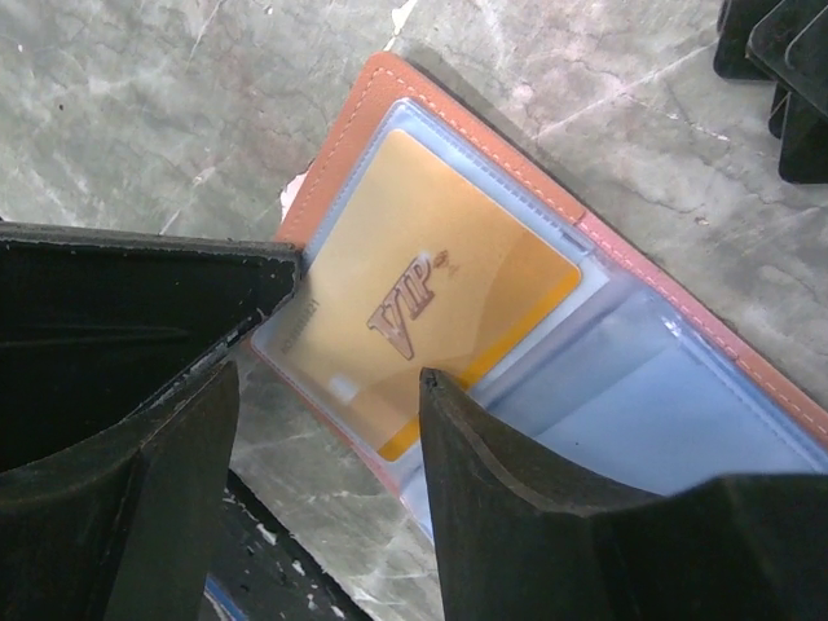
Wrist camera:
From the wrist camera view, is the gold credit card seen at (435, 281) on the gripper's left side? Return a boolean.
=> false
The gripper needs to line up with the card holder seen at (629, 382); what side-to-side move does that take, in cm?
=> right 7.0
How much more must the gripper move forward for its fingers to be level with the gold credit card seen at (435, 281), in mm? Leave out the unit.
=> 14
